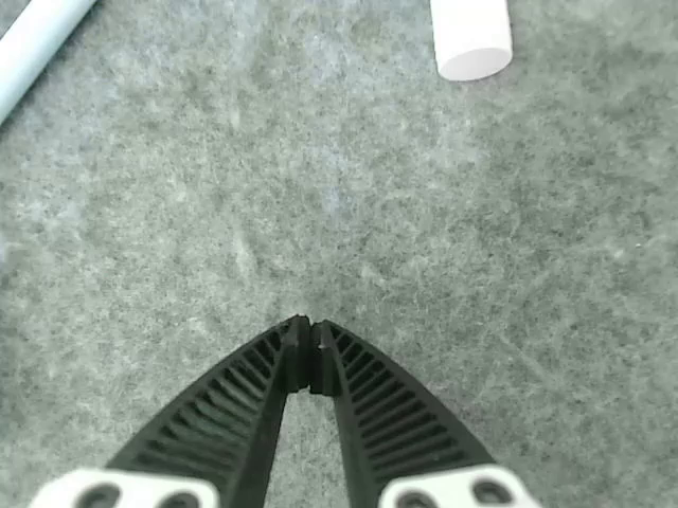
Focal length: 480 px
[request] Guess how far the point at x=385, y=221 is from the lens. Give it in inches.
[reply] 5.3 inches.
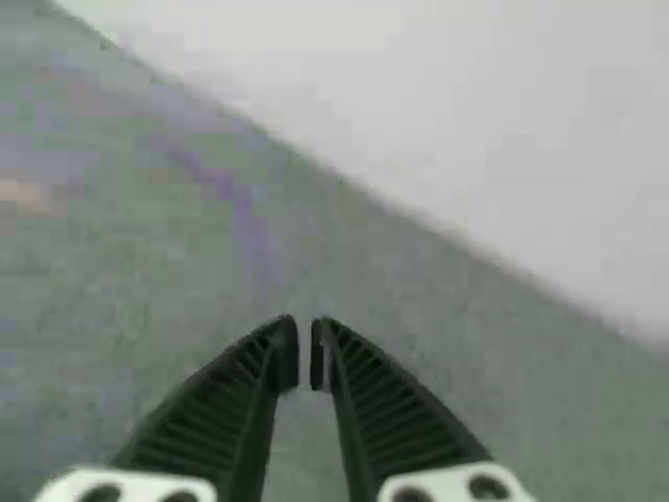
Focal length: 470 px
[request] Guess how far the point at x=545, y=341 is from the lens. Give it in inches.
[reply] 17.0 inches.
